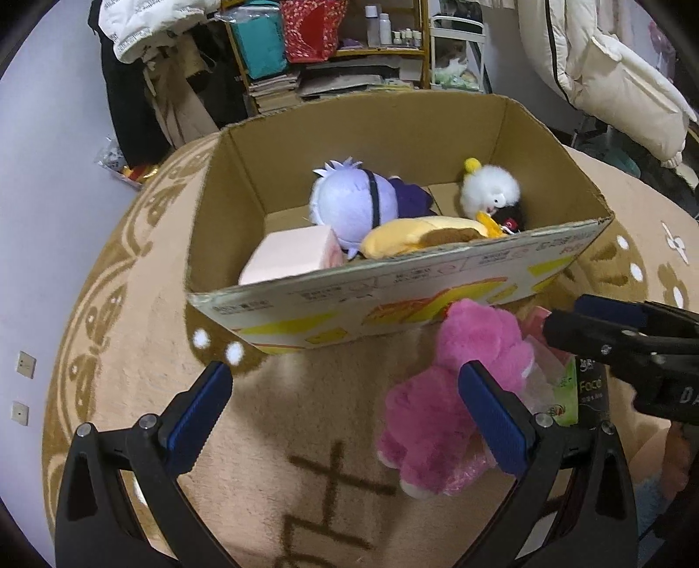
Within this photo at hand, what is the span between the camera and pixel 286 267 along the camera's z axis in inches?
5.74

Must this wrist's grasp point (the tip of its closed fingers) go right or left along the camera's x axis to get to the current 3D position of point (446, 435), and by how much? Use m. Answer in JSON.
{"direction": "right", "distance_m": 0.050}

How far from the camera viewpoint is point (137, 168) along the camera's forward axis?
2.473 ft

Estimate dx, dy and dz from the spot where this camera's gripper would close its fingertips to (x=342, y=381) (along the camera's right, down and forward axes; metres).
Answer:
(-0.002, 0.033, 0.052)

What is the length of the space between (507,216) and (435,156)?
85mm

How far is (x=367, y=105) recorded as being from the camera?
16.7 cm

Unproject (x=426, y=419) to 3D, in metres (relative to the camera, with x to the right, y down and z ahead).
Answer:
(0.041, 0.067, 0.120)

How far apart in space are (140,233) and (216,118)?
0.851 meters

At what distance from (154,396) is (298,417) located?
139mm

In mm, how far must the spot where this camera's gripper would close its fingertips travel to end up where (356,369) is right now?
61

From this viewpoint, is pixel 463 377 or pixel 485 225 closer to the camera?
pixel 463 377

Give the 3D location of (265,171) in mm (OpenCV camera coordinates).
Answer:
(-67, -95, 204)

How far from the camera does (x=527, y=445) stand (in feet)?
0.178

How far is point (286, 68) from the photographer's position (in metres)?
0.723

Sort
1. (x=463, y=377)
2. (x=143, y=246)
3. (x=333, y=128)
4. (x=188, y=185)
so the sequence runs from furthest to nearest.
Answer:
(x=188, y=185) > (x=143, y=246) > (x=333, y=128) > (x=463, y=377)

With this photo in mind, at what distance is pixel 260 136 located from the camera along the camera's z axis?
17.3cm

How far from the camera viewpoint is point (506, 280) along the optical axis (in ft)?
0.470

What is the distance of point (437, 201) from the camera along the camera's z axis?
0.242m

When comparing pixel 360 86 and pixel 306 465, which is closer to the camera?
pixel 306 465

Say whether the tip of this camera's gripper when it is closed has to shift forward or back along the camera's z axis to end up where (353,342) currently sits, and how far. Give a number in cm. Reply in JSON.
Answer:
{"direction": "forward", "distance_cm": 6.4}

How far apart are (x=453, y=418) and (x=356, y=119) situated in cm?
20.7

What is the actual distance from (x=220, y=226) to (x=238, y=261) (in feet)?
0.101

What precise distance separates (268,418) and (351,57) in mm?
1069

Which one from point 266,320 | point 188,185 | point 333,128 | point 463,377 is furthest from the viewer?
point 188,185

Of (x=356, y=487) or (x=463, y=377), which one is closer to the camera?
(x=463, y=377)

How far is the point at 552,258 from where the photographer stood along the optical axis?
129 mm

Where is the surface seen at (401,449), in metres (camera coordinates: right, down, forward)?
(0.031, 0.093, 0.130)
